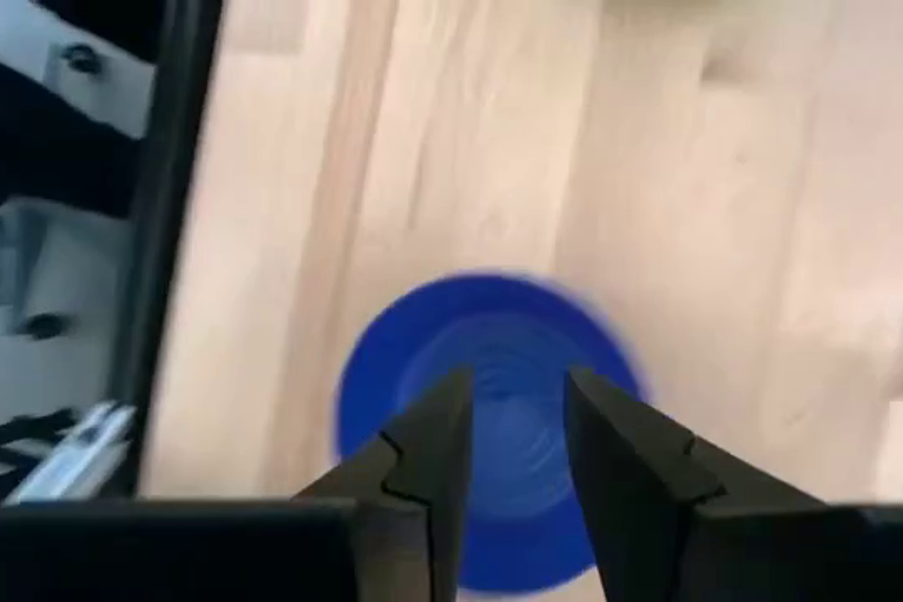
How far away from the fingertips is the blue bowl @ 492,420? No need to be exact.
The blue bowl @ 492,420 is located 12 centimetres from the end effector's fingertips.
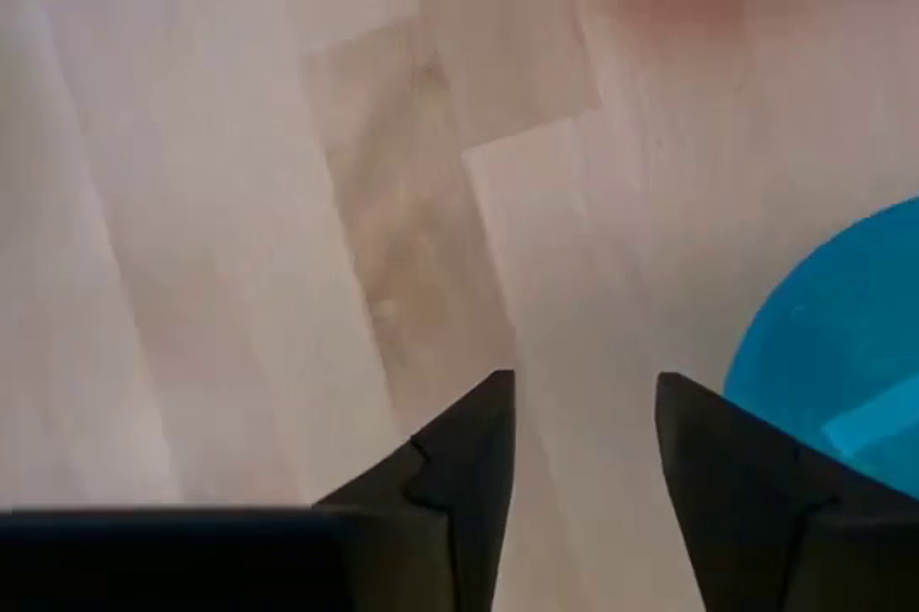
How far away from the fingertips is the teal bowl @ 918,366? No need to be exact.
The teal bowl @ 918,366 is located 9 centimetres from the end effector's fingertips.
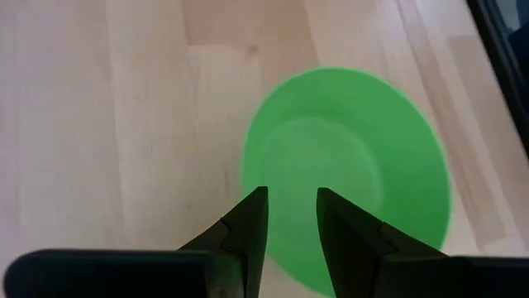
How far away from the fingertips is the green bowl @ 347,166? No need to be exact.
The green bowl @ 347,166 is located 9 centimetres from the end effector's fingertips.
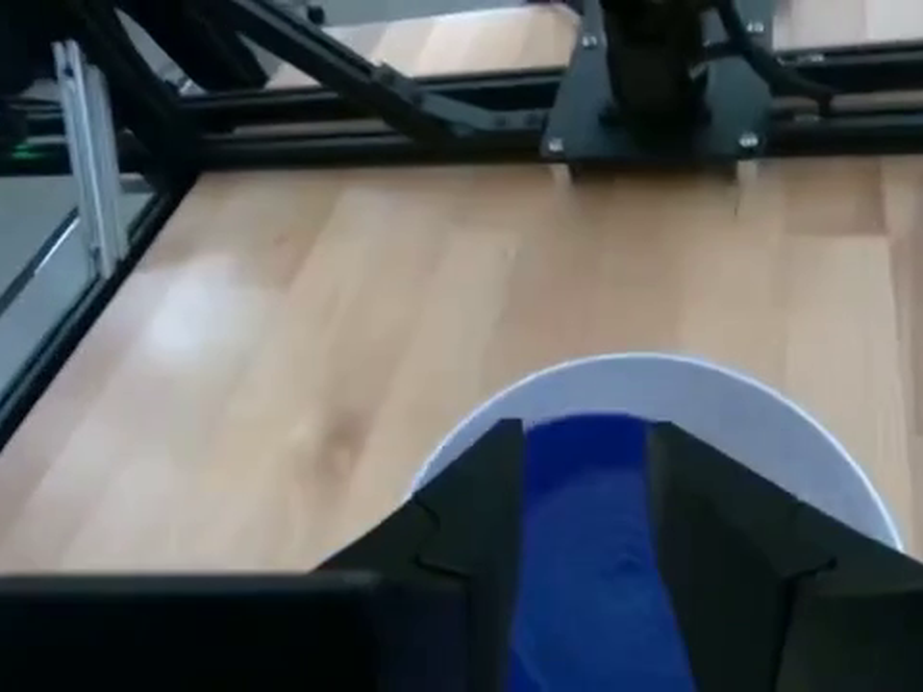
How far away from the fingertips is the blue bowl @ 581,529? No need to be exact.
The blue bowl @ 581,529 is located 12 centimetres from the end effector's fingertips.
